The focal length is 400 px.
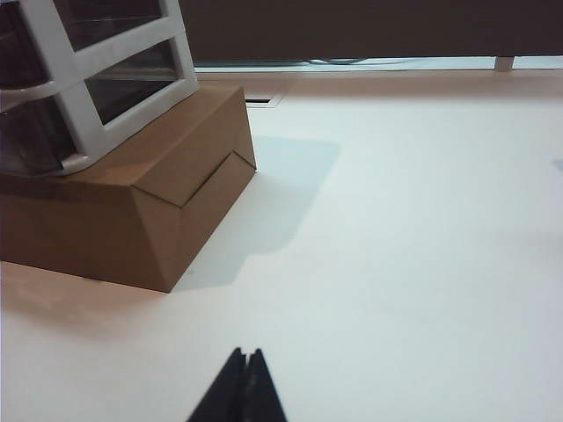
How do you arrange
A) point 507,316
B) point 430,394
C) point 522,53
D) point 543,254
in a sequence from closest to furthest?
point 430,394 → point 507,316 → point 543,254 → point 522,53

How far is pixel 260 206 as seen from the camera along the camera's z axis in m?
0.363

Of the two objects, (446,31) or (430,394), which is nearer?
(430,394)

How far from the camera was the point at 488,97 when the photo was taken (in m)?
0.505

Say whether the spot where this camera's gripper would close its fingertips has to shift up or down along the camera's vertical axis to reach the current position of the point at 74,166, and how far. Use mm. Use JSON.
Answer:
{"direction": "up", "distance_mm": 65}

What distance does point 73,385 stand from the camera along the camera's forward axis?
9.26 inches

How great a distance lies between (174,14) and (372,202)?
0.226 m

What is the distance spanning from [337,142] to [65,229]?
11.16 inches

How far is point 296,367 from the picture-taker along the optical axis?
231 mm

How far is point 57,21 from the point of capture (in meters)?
0.229

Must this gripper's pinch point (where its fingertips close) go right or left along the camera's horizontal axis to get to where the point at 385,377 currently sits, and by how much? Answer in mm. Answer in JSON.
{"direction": "right", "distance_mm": 63}

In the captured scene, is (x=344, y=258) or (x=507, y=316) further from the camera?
(x=344, y=258)

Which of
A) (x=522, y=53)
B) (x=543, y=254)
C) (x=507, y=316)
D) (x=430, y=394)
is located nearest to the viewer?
(x=430, y=394)

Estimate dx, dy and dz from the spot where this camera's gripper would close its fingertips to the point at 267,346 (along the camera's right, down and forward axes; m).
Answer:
(-0.002, 0.046, 0.148)

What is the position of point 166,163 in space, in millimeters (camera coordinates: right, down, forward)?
(-79, -30, 266)

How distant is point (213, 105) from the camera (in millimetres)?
328

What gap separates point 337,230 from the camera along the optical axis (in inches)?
12.80

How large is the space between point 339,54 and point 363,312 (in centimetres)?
48.0

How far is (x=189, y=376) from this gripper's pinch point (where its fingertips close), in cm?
15.7

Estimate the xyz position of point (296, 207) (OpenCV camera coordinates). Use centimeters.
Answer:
(0.9, -0.2, 35.5)

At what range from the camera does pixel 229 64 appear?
0.698 metres

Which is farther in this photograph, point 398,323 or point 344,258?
point 344,258

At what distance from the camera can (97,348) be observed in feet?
0.837

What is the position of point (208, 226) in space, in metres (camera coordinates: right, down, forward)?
(-0.064, 0.014, 0.328)

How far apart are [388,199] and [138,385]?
240 mm

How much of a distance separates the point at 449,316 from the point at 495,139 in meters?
0.249

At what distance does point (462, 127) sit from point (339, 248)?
9.43 inches
